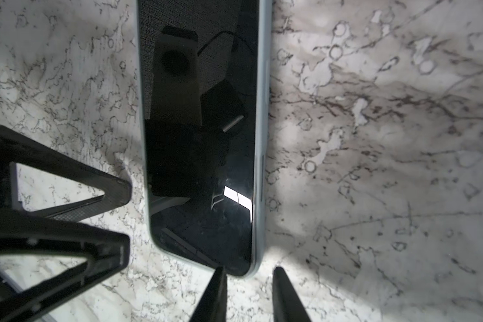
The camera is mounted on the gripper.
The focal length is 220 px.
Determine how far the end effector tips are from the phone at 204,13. Approximately 11.4 centimeters.
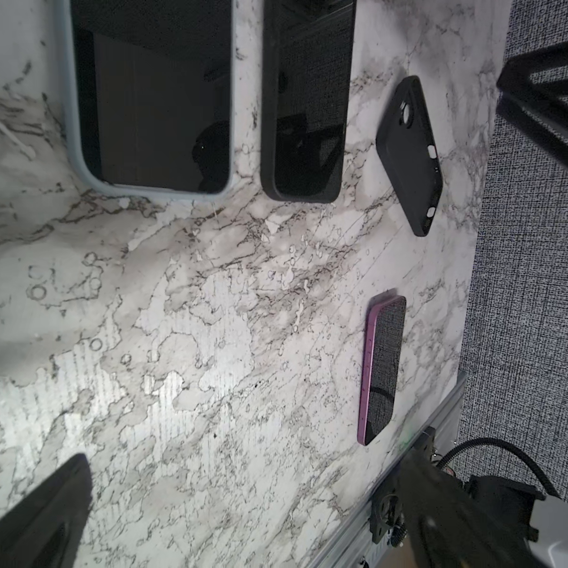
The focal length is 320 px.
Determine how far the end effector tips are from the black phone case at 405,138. Approximately 31.3 centimeters.
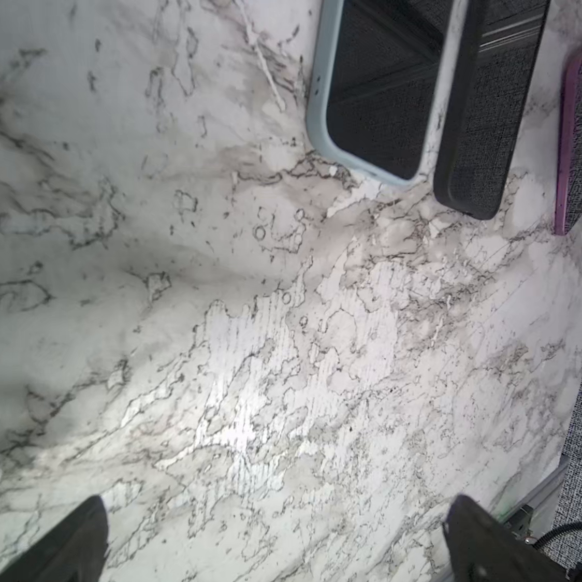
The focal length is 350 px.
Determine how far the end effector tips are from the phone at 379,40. Approximately 17.5 centimeters.
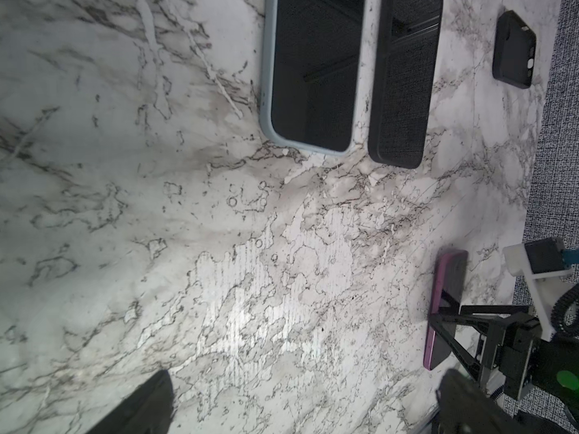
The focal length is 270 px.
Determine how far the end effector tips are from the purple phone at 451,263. Approximately 31.5 centimeters.
